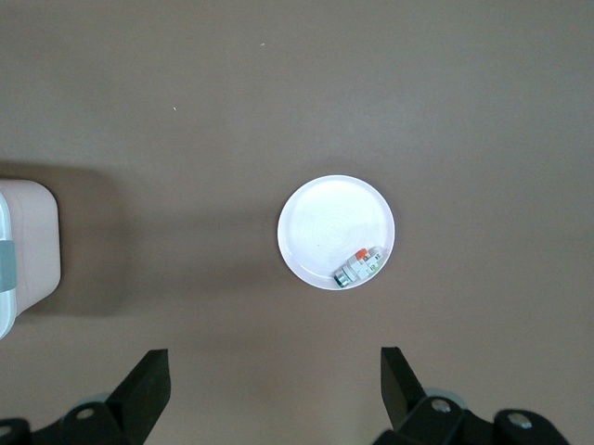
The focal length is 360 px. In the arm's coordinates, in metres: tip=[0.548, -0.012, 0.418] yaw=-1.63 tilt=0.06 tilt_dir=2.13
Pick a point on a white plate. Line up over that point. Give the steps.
White plate: at (337, 215)
Going straight down, the gripper lands at: (302, 221)
Error right in the image ≈ 0.055 m
Error up in the image ≈ 0.009 m
Image right, in the arm's axes = (cos(yaw), sin(yaw)) = (cos(-1.63), sin(-1.63)) = (-0.059, -0.998)
Image up, in the arm's axes = (-sin(yaw), cos(yaw)) = (0.998, -0.059)
Move = error right * image right + error up * image up = 0.055 * (-0.059, -0.998) + 0.009 * (0.998, -0.059) = (0.006, -0.055) m
New position = tip + move = (0.548, -0.012) + (0.006, -0.055) = (0.554, -0.067) m
Length of the move = sqrt(0.006^2 + (-0.055)^2) = 0.055 m
Lined up to begin with (within 0.02 m)? 0.055 >= 0.02, so no
